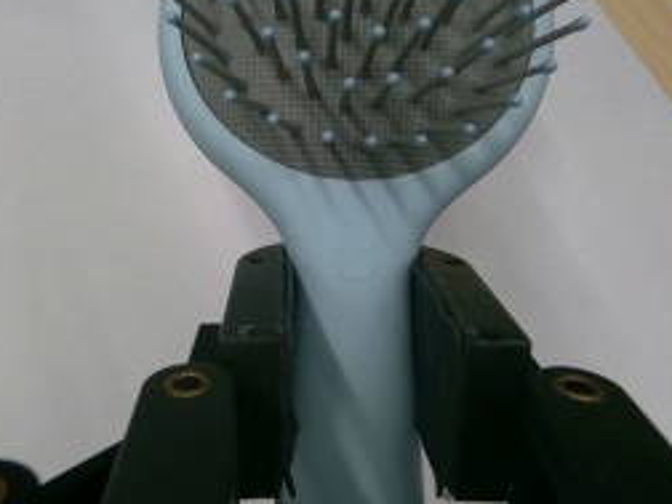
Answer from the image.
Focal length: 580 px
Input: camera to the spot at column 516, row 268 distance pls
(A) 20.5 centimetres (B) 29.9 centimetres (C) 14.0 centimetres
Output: (B) 29.9 centimetres
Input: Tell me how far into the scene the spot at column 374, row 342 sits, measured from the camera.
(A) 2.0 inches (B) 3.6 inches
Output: (B) 3.6 inches
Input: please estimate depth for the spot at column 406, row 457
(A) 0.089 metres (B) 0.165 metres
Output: (A) 0.089 metres
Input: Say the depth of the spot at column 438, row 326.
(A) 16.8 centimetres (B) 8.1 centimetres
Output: (B) 8.1 centimetres
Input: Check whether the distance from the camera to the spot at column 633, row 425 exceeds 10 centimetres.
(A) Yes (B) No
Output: (B) No
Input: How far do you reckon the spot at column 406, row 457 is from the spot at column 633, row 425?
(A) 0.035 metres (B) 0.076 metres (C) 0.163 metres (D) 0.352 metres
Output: (A) 0.035 metres
